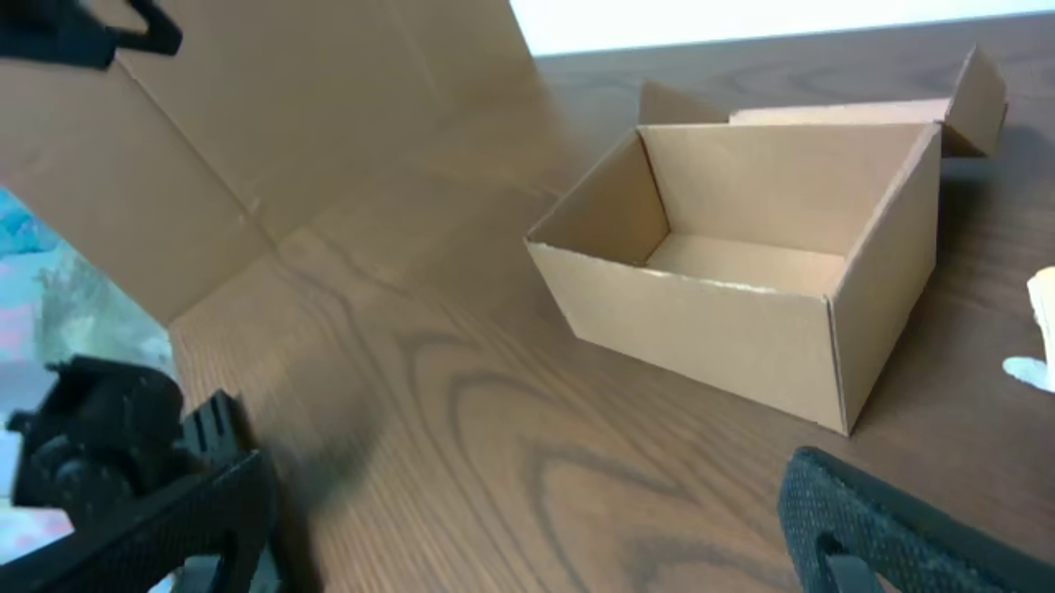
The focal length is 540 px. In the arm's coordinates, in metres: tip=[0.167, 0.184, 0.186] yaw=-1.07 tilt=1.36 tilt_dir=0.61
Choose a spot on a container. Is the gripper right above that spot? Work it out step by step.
Container: pixel (724, 336)
Going straight down, the gripper lands: below the picture
Gap right in the picture ≈ 0.049 m
Gap up in the picture ≈ 0.153 m
Picture right, in the arm's axes = (cos(yaw), sin(yaw)) = (cos(-1.07), sin(-1.07)) = (0.480, -0.877)
Picture up, in the arm's axes = (-sin(yaw), cos(yaw)) = (0.877, 0.480)
Move = gap right · picture right + gap up · picture up = 0.049 · (0.480, -0.877) + 0.153 · (0.877, 0.480) = (0.158, 0.030) m
Goal = tip + move = (0.167, 0.184) + (0.158, 0.030) = (0.325, 0.214) m
Distance to move = √(0.158² + 0.030²) = 0.161 m
Lined up (within 0.02 m)? 0.161 ≥ 0.02, so no
